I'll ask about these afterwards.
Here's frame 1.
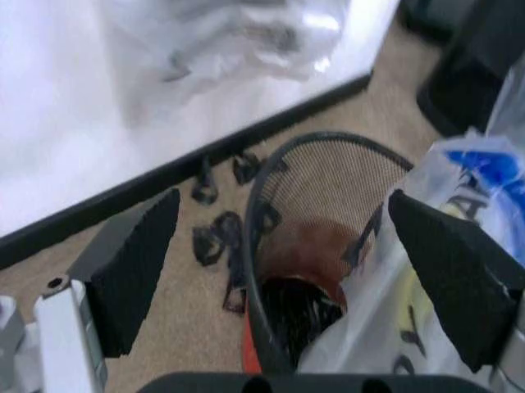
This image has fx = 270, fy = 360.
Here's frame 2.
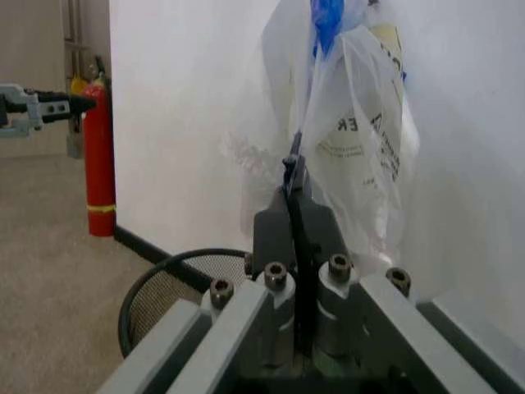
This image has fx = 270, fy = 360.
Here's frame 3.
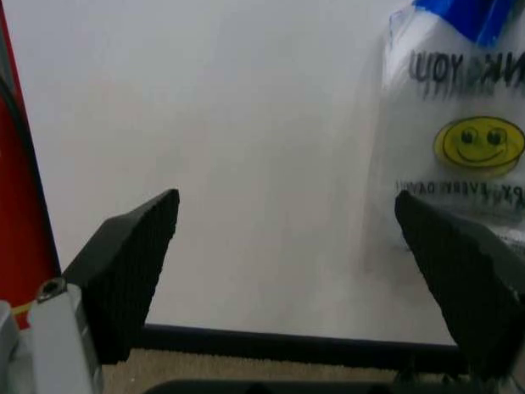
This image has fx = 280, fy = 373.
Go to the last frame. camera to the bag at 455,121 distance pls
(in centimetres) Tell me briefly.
About 42.5 cm from the camera.

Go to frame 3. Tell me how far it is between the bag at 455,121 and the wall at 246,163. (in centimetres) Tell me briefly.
Somewhere around 33.9 cm.

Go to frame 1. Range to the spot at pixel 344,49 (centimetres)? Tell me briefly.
Close to 62.8 cm.

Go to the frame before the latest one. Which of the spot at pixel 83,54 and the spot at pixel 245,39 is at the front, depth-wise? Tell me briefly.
It looks like the spot at pixel 245,39 is nearer.

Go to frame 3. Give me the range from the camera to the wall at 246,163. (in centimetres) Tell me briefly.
It's 50.1 cm away.

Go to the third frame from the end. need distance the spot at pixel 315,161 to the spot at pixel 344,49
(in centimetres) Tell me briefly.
Close to 41.0 cm.

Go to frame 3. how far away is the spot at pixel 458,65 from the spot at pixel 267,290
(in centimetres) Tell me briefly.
About 43.4 cm, straight-line.

